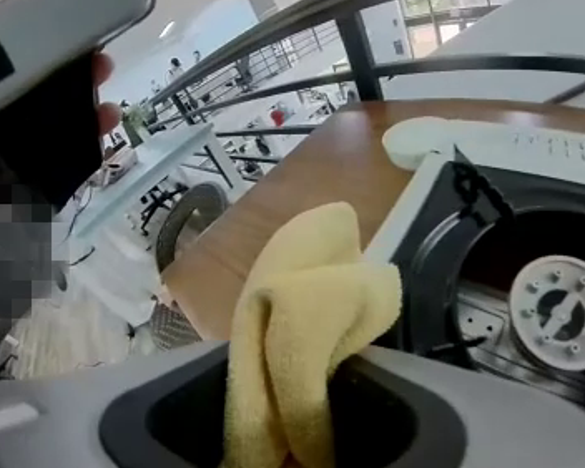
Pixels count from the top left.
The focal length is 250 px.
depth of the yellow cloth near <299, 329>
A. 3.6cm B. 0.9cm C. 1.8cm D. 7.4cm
D.
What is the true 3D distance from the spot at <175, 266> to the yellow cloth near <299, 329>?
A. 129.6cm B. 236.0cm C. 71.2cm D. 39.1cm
D.
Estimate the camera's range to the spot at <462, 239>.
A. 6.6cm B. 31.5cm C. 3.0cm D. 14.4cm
D.
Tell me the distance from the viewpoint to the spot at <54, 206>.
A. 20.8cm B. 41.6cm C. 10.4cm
C.
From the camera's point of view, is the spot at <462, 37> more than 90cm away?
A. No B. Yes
B.
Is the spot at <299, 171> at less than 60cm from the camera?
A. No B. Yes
B.
